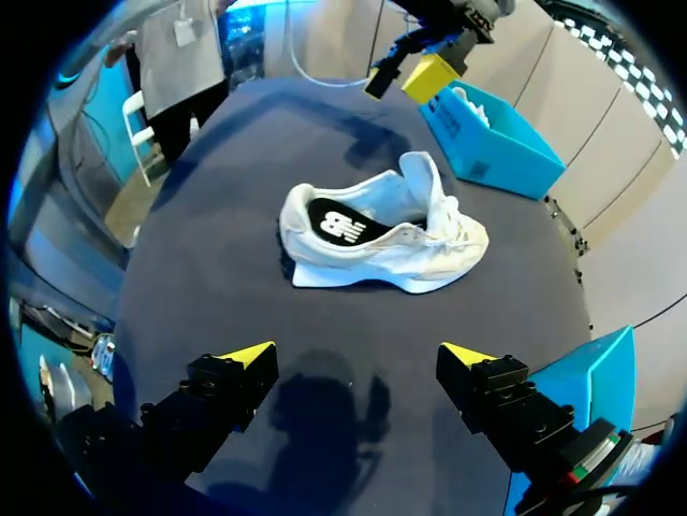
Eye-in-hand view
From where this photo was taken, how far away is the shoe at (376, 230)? 27.9 cm
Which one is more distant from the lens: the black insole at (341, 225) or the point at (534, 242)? The point at (534, 242)
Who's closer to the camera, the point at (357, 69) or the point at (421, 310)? The point at (421, 310)
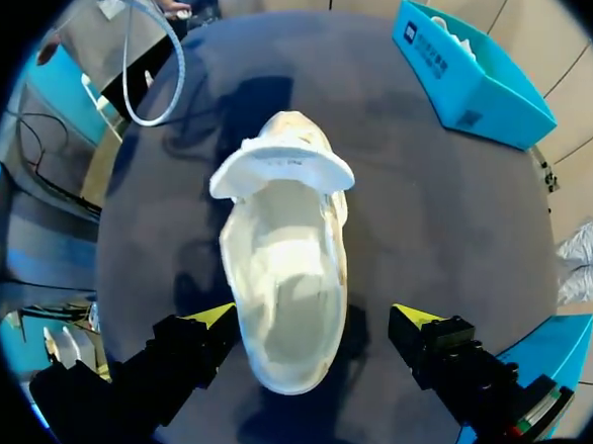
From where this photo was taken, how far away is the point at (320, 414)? 18.7 cm
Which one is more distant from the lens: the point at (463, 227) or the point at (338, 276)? The point at (463, 227)
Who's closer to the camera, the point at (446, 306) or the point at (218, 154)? The point at (446, 306)
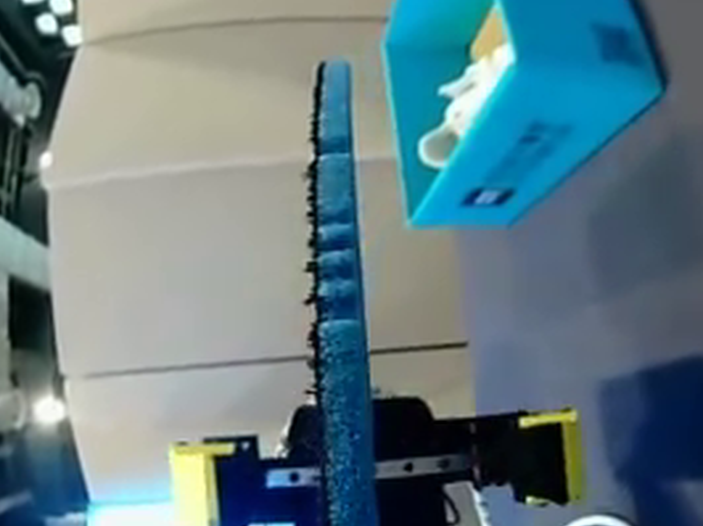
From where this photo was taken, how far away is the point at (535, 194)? 62.8 cm
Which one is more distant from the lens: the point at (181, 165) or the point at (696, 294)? The point at (181, 165)
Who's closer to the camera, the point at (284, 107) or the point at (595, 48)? The point at (595, 48)
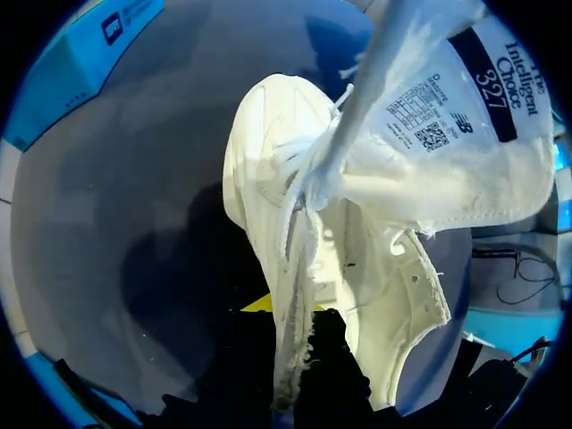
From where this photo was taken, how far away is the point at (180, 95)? 14.8 cm
